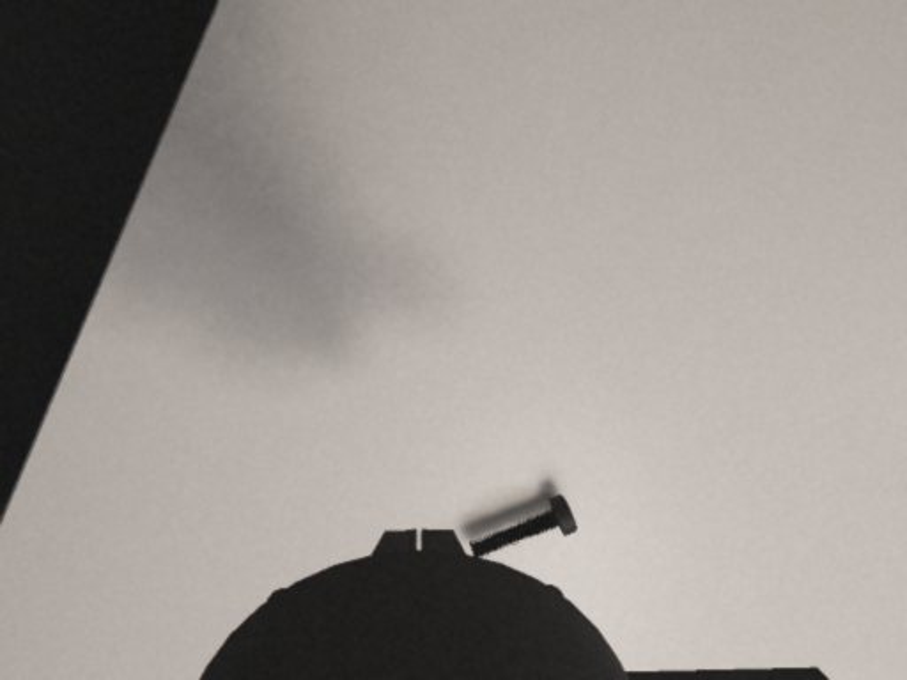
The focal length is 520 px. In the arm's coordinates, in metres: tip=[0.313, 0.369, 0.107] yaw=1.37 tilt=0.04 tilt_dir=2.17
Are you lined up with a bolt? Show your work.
Bolt: at (530, 526)
Spot straight below the gripper: (415, 447)
Error right in the image ≈ 0.045 m
Error up in the image ≈ -0.030 m
Image right, in the arm's axes = (cos(yaw), sin(yaw)) = (cos(1.37), sin(1.37)) = (0.199, 0.980)
Image up, in the arm's axes = (-sin(yaw), cos(yaw)) = (-0.980, 0.199)
Move = error right × image right + error up × image up = 0.045 × (0.199, 0.980) + (-0.030) × (-0.980, 0.199) = (0.038, 0.038) m
New position = tip + move = (0.313, 0.369) + (0.038, 0.038) = (0.351, 0.407) m
Length of the move = √(0.038² + 0.038²) = 0.054 m
Lined up (within 0.02 m)? 0.054 ≥ 0.02, so no
